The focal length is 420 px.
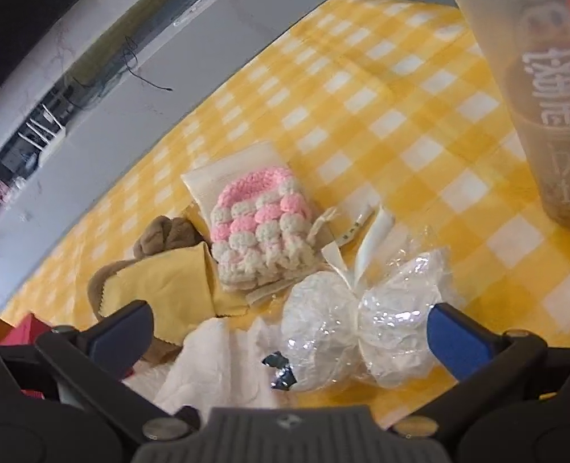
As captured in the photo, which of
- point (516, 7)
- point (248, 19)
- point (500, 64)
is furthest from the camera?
point (248, 19)

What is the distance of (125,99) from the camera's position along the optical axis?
1.523 metres

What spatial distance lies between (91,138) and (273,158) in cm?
145.7

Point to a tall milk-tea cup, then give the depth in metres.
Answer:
[566, 72], 0.119 metres

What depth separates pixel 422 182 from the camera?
0.289m

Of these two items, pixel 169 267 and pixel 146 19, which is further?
pixel 146 19

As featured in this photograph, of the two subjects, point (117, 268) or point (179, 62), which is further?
point (179, 62)

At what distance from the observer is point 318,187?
1.148ft

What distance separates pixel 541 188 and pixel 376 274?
102 millimetres

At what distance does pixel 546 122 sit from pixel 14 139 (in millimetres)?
2048

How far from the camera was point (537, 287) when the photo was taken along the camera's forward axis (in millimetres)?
200

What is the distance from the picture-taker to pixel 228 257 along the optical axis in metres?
0.295

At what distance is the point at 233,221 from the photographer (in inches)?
12.35

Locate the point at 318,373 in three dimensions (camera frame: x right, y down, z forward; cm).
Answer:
(1.7, 7.3, 21.0)

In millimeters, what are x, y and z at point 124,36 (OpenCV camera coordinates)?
(-689, -818, 1582)

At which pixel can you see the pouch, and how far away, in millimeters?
(262, 231), 287 millimeters

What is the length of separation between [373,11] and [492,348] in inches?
18.90

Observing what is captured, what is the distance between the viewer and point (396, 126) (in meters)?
0.334

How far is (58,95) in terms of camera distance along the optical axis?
5.271 feet
